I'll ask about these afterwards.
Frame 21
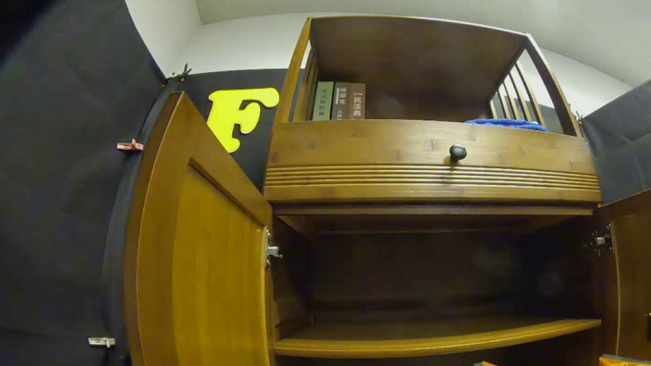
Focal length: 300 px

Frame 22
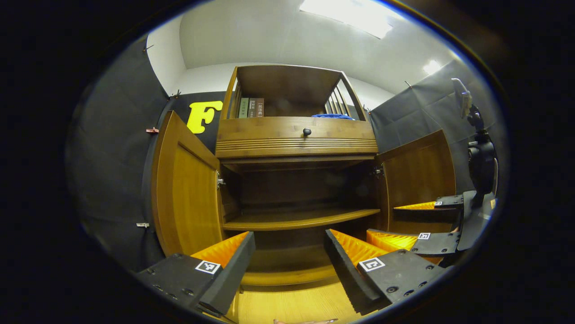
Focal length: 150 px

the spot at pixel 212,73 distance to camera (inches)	44
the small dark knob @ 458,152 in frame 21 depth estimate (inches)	16
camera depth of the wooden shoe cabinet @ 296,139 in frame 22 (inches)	17
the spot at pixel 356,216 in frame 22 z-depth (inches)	16
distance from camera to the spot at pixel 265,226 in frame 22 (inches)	15
